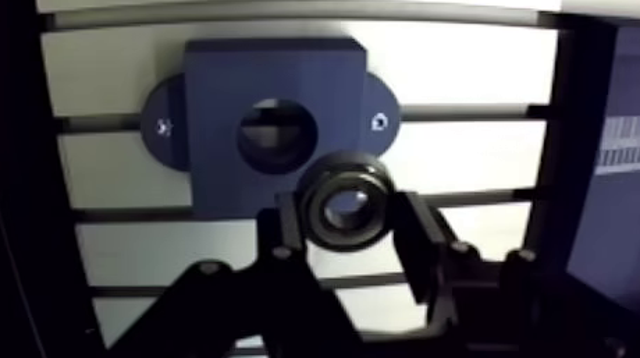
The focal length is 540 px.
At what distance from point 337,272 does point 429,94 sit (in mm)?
109

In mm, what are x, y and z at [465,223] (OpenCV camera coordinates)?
(82, 25, 294)

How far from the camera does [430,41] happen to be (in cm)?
24.3

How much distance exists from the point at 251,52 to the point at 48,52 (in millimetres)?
94

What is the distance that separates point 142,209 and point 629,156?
28.4cm

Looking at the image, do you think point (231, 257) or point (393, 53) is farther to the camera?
point (231, 257)

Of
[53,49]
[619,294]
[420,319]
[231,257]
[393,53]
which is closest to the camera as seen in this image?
[53,49]

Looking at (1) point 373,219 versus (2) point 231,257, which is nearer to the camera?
(1) point 373,219

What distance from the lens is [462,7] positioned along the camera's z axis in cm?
24.6

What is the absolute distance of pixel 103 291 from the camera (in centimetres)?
28.0

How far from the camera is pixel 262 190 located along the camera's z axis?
0.233 meters

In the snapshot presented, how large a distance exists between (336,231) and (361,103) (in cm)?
6.8

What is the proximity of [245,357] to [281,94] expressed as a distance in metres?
0.177

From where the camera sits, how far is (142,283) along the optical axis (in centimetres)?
27.7

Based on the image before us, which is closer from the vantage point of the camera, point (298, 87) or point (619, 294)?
point (298, 87)

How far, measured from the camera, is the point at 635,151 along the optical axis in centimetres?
28.7

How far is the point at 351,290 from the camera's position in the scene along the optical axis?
30.3cm

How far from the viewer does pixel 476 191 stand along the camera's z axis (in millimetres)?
296

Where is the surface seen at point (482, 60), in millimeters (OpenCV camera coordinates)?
(81, -57, 252)

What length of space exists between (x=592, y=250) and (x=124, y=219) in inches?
11.26

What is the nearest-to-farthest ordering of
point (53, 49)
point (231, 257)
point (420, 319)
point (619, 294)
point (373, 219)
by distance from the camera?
point (373, 219) < point (53, 49) < point (231, 257) < point (420, 319) < point (619, 294)

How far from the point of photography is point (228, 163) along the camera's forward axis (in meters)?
0.225

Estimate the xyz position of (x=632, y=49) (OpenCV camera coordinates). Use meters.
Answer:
(0.158, -0.062, 0.229)
